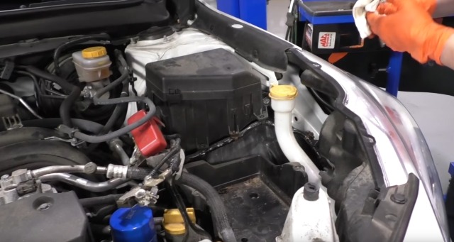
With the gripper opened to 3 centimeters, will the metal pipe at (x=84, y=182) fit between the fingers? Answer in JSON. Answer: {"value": true}
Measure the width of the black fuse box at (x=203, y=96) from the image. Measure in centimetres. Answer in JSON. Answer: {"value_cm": 21.5}
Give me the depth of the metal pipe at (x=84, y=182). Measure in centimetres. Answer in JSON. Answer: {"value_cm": 98.2}
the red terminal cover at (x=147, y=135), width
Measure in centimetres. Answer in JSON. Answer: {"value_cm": 4.6}
